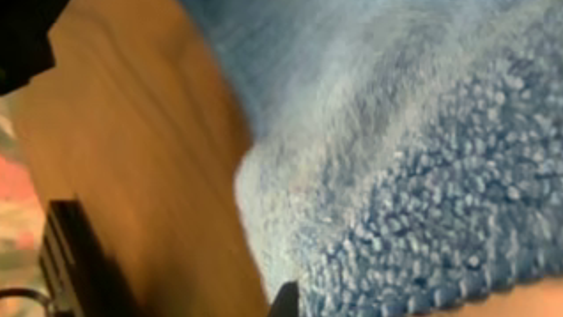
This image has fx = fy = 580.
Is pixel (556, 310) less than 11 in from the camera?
yep
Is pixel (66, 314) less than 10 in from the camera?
nope
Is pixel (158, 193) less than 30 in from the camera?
yep
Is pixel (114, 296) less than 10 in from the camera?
nope
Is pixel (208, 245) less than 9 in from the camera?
nope
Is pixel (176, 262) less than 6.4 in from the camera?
nope
